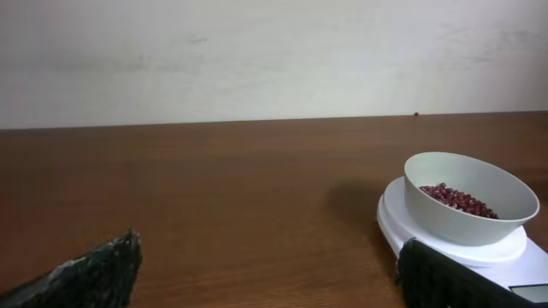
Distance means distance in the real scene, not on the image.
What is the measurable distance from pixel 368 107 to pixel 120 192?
1.792ft

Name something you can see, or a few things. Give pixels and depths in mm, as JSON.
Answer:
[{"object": "white bowl", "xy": [445, 218], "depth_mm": 265}]

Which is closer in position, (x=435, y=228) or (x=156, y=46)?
(x=435, y=228)

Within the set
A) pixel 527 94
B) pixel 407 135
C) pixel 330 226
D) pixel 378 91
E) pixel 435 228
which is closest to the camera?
pixel 435 228

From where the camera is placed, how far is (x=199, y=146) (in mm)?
512

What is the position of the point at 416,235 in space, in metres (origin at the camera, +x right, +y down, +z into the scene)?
(0.148, 0.084, 0.286)

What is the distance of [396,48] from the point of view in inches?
23.86

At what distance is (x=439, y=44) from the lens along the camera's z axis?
2.021ft

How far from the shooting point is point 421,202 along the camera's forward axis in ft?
0.92

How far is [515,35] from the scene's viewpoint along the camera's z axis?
2.071 feet

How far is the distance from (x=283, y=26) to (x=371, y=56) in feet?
0.67

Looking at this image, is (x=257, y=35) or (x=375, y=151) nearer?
(x=375, y=151)

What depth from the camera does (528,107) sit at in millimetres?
732

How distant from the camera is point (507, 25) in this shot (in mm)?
617

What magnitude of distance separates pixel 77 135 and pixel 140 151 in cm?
15.9

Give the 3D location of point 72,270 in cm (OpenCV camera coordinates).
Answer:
(-4.9, 2.8, 6.7)

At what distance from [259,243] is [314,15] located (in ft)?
1.49

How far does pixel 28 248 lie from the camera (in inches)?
11.90
